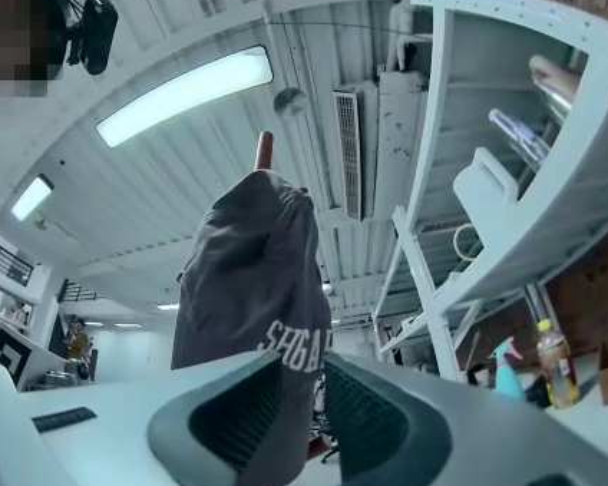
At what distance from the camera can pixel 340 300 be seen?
497.4 cm

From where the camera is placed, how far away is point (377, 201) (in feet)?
6.287

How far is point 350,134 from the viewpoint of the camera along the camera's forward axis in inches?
55.00

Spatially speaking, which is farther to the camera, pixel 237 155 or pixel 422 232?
pixel 237 155

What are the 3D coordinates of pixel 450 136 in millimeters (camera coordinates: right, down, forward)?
(495, -358, 615)

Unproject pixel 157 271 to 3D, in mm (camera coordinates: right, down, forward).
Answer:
(-2541, 486, 3270)

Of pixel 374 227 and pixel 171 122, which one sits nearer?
pixel 171 122

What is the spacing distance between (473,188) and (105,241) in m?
4.013

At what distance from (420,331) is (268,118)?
1.842 m

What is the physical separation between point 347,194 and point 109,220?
292.5cm

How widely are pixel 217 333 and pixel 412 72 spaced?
60.26 inches

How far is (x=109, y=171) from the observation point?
1.659 meters

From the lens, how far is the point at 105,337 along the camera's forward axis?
16.459 feet

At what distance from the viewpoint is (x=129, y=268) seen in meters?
2.903

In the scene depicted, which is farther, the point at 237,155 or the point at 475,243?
the point at 237,155

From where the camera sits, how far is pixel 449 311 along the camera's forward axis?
2.666 ft

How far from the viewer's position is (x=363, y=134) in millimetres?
1428

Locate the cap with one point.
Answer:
(245, 304)
